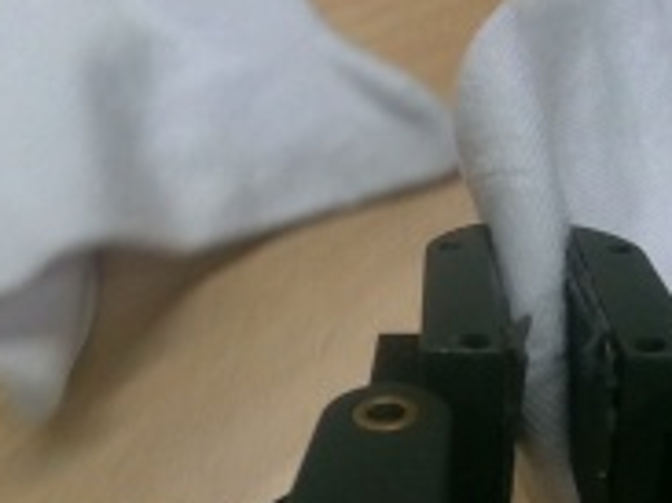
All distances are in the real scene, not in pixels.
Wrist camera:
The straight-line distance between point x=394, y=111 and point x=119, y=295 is 8 centimeters.
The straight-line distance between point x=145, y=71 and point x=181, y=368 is 7 centimeters.
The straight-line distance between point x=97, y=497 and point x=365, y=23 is 14 centimeters.
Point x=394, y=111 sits 19 centimeters from the camera.
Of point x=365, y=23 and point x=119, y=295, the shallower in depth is point x=119, y=295.
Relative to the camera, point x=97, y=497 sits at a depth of 16 centimeters.
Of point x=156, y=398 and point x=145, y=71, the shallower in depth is point x=156, y=398.
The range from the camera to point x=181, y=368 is 17 centimeters.
